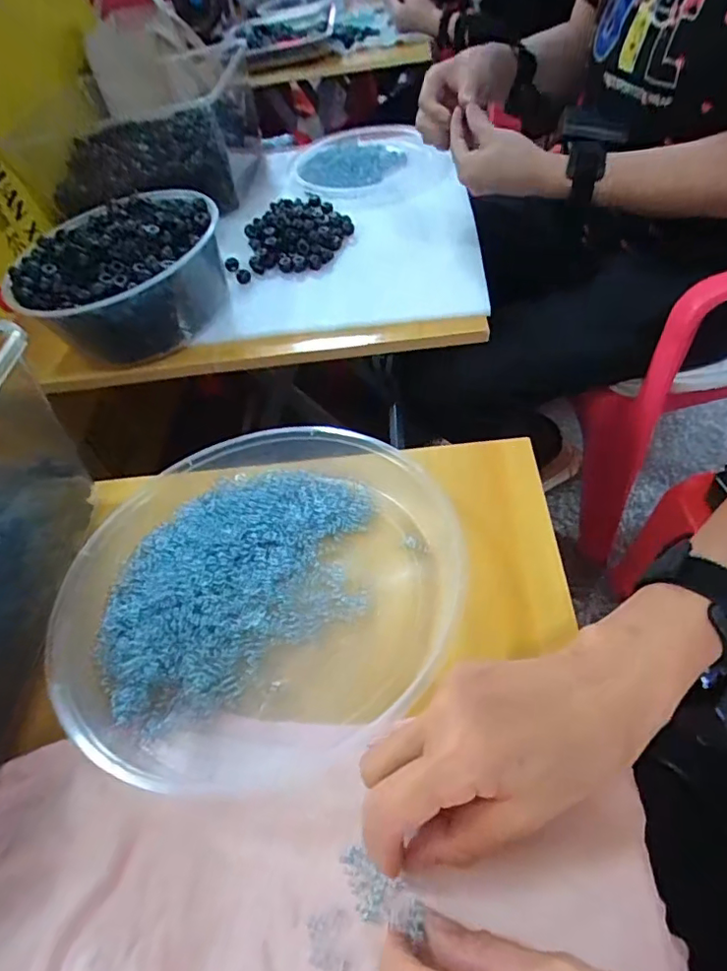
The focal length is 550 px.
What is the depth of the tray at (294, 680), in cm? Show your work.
Opposite edges: (51, 614), (461, 614)
Actual span ≈ 25.2 cm
Span in the image = 461 - 51 = 410 px
Distance = focal length × actual span / span in the image = 550 × 25.2 / 410 = 33.8 cm
